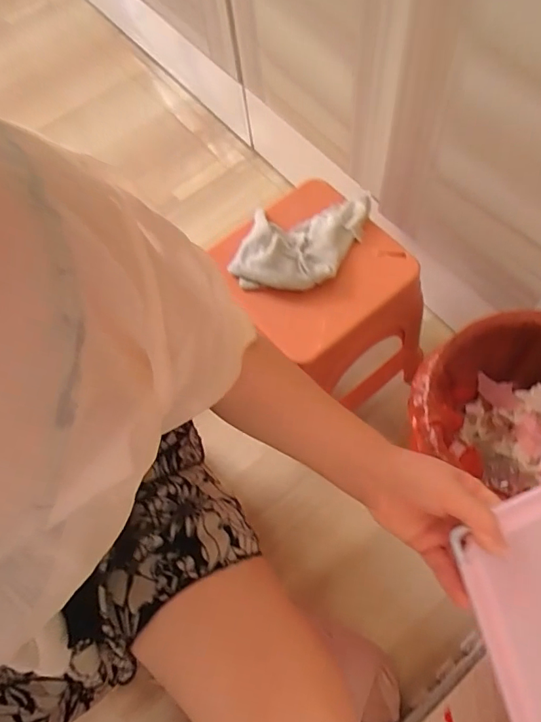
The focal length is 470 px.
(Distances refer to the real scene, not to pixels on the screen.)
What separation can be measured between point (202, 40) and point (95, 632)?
109.6cm

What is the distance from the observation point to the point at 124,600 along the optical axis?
33.8cm

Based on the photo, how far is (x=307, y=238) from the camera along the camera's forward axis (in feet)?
2.051

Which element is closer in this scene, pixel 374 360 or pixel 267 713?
pixel 267 713

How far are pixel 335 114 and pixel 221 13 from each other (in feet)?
1.087

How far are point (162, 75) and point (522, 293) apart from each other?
1.100m

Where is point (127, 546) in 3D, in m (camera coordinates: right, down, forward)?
(-0.110, 0.144, 0.357)

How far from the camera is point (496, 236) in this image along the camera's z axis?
64.3 centimetres

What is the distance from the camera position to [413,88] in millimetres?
648

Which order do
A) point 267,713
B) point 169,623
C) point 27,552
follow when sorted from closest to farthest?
point 27,552
point 267,713
point 169,623

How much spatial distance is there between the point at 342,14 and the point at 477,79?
234 mm

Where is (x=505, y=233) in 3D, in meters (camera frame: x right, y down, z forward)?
(0.316, -0.168, 0.627)

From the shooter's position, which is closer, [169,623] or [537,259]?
[169,623]

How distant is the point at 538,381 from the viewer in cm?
61.1

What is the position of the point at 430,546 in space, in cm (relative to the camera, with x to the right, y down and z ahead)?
(11.9, 13.8, 32.9)

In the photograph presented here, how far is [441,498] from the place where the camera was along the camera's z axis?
0.311m

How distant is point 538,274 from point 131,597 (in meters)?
0.614

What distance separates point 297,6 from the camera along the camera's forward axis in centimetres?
74.3

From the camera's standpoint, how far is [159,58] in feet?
4.165

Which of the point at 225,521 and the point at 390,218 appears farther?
the point at 390,218

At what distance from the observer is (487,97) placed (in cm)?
54.2

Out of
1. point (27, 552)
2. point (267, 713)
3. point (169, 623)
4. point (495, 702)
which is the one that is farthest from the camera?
point (495, 702)

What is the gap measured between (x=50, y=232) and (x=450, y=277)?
2.442ft
